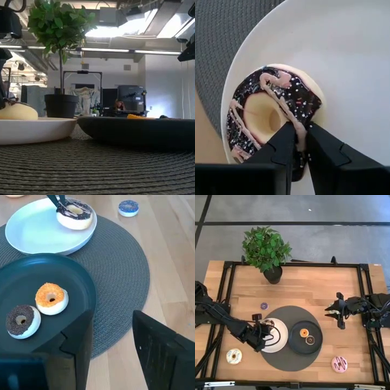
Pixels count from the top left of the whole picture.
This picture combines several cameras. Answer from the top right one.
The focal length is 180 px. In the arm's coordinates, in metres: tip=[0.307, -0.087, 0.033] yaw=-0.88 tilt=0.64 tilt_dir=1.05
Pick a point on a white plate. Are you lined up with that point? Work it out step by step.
White plate: at (384, 64)
Where the gripper would land if lowered vertically: (299, 132)
Gap right in the picture ≈ 0.063 m
Gap up in the picture ≈ 0.045 m
Picture right, in the arm's axes = (cos(yaw), sin(yaw)) = (cos(-0.88), sin(-0.88)) = (0.637, -0.771)
Picture up, in the arm's axes = (-sin(yaw), cos(yaw)) = (0.771, 0.637)
Move = gap right × picture right + gap up × picture up = 0.063 × (0.637, -0.771) + 0.045 × (0.771, 0.637) = (0.075, -0.020) m
Target = tip + move = (0.307, -0.087) + (0.075, -0.020) = (0.382, -0.107) m
Length of the move = √(0.075² + (-0.020)²) = 0.078 m
Lined up (within 0.02 m)? 0.078 ≥ 0.02, so no
